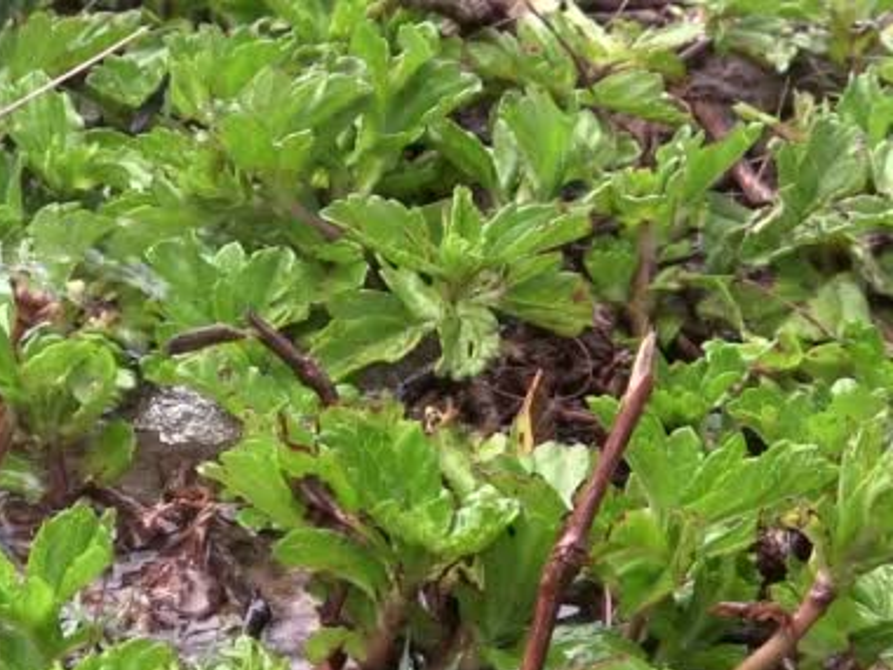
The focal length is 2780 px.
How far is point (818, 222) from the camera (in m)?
0.634
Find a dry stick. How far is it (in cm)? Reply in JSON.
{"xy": [576, 539], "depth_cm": 51.1}
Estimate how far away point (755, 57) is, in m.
0.705
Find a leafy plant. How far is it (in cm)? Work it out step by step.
Pixel: (454, 280)
Endpoints: (334, 304), (588, 231)
Size in the image = √((588 - 334)² + (304 - 231)²) = 264 px
True size ≈ 5.7 cm
Distance = focal length × true size / size in the image = 2780 × 5.7 / 264 = 60.0 cm
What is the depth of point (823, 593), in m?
0.510
